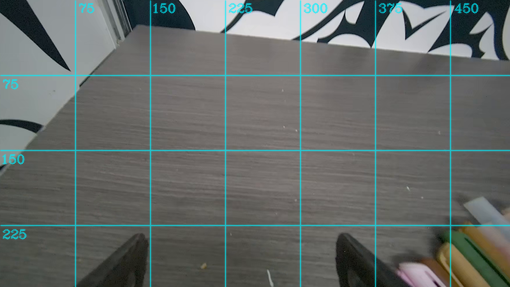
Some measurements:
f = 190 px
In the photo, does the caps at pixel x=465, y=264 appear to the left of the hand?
no

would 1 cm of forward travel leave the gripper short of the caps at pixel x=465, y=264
yes

